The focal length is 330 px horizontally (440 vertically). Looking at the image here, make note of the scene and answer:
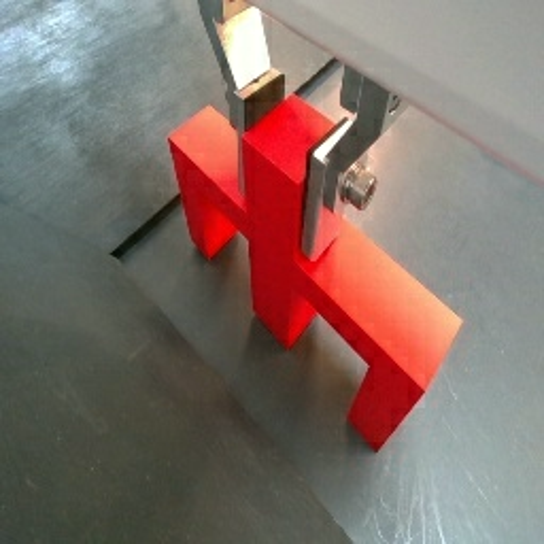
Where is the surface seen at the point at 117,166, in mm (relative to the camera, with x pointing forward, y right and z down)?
(231, -103, -56)

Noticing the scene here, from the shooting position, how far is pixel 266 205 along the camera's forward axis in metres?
0.141

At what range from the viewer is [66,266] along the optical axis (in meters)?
0.182

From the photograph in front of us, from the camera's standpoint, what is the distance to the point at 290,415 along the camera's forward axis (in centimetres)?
18.2

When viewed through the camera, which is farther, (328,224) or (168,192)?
(168,192)

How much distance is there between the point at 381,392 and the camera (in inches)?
5.52

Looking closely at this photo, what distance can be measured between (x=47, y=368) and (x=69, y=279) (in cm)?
6.1

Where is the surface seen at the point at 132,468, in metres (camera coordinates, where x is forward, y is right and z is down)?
(0.113, -0.045, 0.050)

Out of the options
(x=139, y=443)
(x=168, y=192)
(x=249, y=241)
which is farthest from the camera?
(x=168, y=192)

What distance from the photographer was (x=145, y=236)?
24.4 centimetres

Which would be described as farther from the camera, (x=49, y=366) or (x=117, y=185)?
(x=117, y=185)

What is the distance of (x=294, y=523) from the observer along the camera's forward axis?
13.5 cm

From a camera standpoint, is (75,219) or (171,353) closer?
(171,353)

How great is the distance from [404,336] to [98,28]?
24.4 cm

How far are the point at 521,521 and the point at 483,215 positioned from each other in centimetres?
15.4

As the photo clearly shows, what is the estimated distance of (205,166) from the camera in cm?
17.3

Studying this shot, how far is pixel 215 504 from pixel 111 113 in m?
0.203

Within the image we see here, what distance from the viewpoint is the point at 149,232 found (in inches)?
9.68

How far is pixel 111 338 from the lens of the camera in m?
0.158

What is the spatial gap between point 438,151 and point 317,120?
0.190 metres

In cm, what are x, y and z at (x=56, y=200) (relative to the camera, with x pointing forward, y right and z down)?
(21.2, -13.5, -3.6)

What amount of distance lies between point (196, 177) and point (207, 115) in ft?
0.099

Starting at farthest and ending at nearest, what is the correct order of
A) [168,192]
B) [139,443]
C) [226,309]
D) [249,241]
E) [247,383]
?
[168,192]
[226,309]
[247,383]
[249,241]
[139,443]
